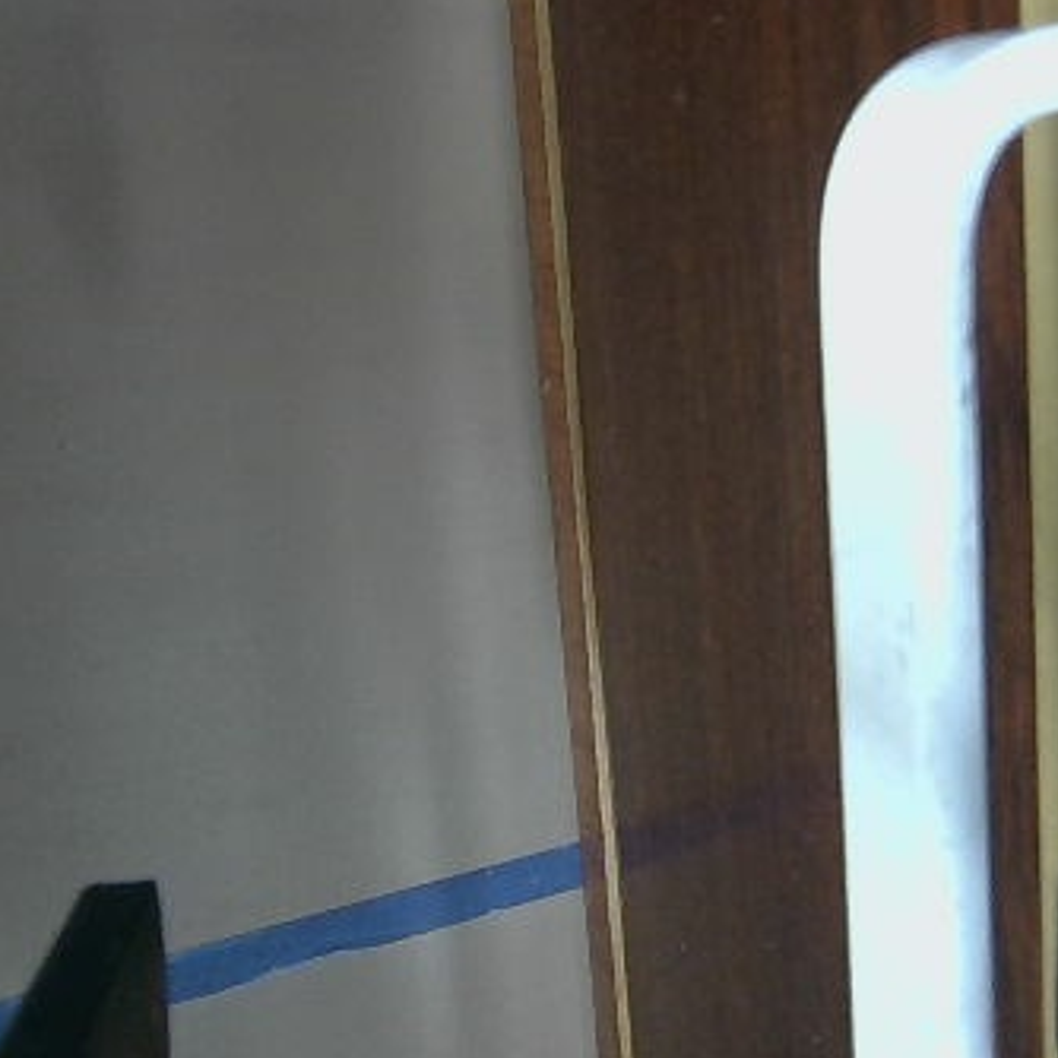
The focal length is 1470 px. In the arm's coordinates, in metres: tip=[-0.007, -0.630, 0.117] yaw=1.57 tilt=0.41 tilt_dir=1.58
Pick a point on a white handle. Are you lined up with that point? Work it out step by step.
White handle: pixel (926, 137)
Spot straight below the gripper: (293, 629)
Gap right in the picture ≈ 0.013 m
Gap up in the picture ≈ 0.081 m
Picture right, in the arm's axes = (cos(yaw), sin(yaw)) = (cos(1.57), sin(1.57)) = (0.001, 1.000)
Picture up, in the arm's axes = (-sin(yaw), cos(yaw)) = (-1.000, 0.001)
Move = gap right × picture right + gap up × picture up = 0.013 × (0.001, 1.000) + 0.081 × (-1.000, 0.001) = (-0.081, 0.013) m
New position = tip + move = (-0.007, -0.630) + (-0.081, 0.013) = (-0.088, -0.617) m
Length of the move = √((-0.081)² + 0.013²) = 0.082 m
Lined up (within 0.02 m)? 0.082 ≥ 0.02, so no
